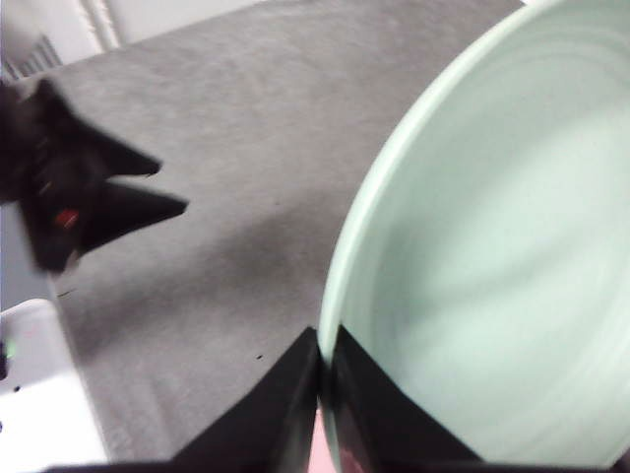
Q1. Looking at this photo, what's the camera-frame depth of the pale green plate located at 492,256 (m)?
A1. 0.16 m

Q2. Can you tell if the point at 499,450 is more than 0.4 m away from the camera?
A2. No

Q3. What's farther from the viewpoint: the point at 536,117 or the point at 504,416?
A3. The point at 504,416

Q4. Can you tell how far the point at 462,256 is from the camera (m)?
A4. 0.16 m

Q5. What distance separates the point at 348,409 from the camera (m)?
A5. 0.09 m

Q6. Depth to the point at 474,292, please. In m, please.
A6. 0.17 m

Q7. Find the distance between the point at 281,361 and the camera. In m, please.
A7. 0.10 m

